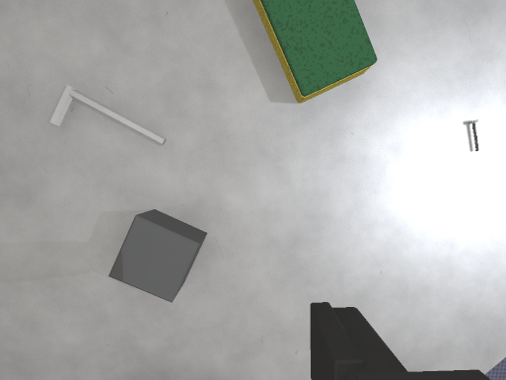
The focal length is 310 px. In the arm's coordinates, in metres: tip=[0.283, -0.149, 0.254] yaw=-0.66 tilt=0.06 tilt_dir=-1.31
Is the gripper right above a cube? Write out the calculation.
Cube: at (158, 254)
Going straight down, the gripper lands at: (207, 241)
Offset right in the picture ≈ -0.026 m
Offset up in the picture ≈ 0.001 m
Picture right, in the arm's axes = (cos(yaw), sin(yaw)) = (cos(-0.66), sin(-0.66)) = (0.790, -0.613)
Picture up, in the arm's axes = (-sin(yaw), cos(yaw)) = (0.613, 0.790)
Move = offset right * picture right + offset up * picture up = -0.026 * (0.790, -0.613) + 0.001 * (0.613, 0.790) = (-0.020, 0.017) m
New position = tip + move = (0.283, -0.149) + (-0.020, 0.017) = (0.263, -0.132) m
Distance to move = sqrt((-0.020)^2 + 0.017^2) = 0.026 m
Lined up (within 0.02 m)? 0.026 >= 0.02, so no
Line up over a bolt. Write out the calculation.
Bolt: at (474, 133)
Going straight down, the gripper lands at: (207, 241)
Offset right in the picture ≈ 0.226 m
Offset up in the picture ≈ 0.084 m
Picture right, in the arm's axes = (cos(yaw), sin(yaw)) = (cos(-0.66), sin(-0.66)) = (0.790, -0.613)
Picture up, in the arm's axes = (-sin(yaw), cos(yaw)) = (0.613, 0.790)
Move = offset right * picture right + offset up * picture up = 0.226 * (0.790, -0.613) + 0.084 * (0.613, 0.790) = (0.230, -0.072) m
New position = tip + move = (0.283, -0.149) + (0.230, -0.072) = (0.513, -0.221) m
Distance to move = sqrt(0.230^2 + (-0.072)^2) = 0.241 m
Lined up before moving (within 0.02 m)? 0.241 >= 0.02, so no
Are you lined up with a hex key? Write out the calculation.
Hex key: at (104, 111)
Going straight down, the gripper lands at: (207, 241)
Offset right in the picture ≈ -0.071 m
Offset up in the picture ≈ 0.103 m
Picture right, in the arm's axes = (cos(yaw), sin(yaw)) = (cos(-0.66), sin(-0.66)) = (0.790, -0.613)
Picture up, in the arm's axes = (-sin(yaw), cos(yaw)) = (0.613, 0.790)
Move = offset right * picture right + offset up * picture up = -0.071 * (0.790, -0.613) + 0.103 * (0.613, 0.790) = (0.007, 0.125) m
New position = tip + move = (0.283, -0.149) + (0.007, 0.125) = (0.290, -0.024) m
Distance to move = sqrt(0.007^2 + 0.125^2) = 0.125 m
Lined up (within 0.02 m)? 0.125 >= 0.02, so no
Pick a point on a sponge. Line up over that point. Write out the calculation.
Sponge: at (314, 33)
Going straight down, the gripper lands at: (207, 241)
Offset right in the picture ≈ 0.085 m
Offset up in the picture ≈ 0.151 m
Picture right, in the arm's axes = (cos(yaw), sin(yaw)) = (cos(-0.66), sin(-0.66)) = (0.790, -0.613)
Picture up, in the arm's axes = (-sin(yaw), cos(yaw)) = (0.613, 0.790)
Move = offset right * picture right + offset up * picture up = 0.085 * (0.790, -0.613) + 0.151 * (0.613, 0.790) = (0.160, 0.067) m
New position = tip + move = (0.283, -0.149) + (0.160, 0.067) = (0.443, -0.082) m
Distance to move = sqrt(0.160^2 + 0.067^2) = 0.173 m
Lined up before moving (within 0.02 m)? 0.173 >= 0.02, so no
